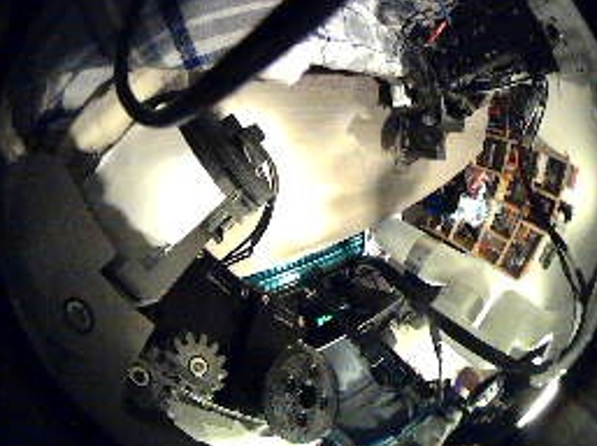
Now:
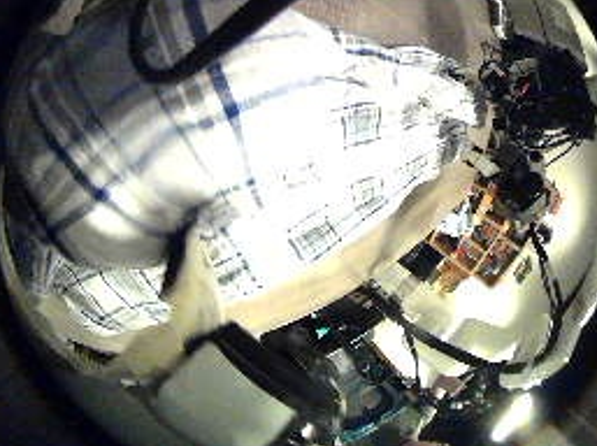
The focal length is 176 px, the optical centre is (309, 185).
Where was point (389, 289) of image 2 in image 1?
[401, 253]
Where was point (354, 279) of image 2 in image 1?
[342, 210]
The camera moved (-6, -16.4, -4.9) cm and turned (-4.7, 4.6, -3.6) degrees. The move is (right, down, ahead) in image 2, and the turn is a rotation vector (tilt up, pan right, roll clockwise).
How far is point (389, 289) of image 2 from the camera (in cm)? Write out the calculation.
Match in image 1: (401, 253)
Lens distortion: too large to triangulate
Depth ≈ 43.9 cm
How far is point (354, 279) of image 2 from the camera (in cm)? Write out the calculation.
Match in image 1: (342, 210)
Lens distortion: too large to triangulate
Depth ≈ 30.8 cm
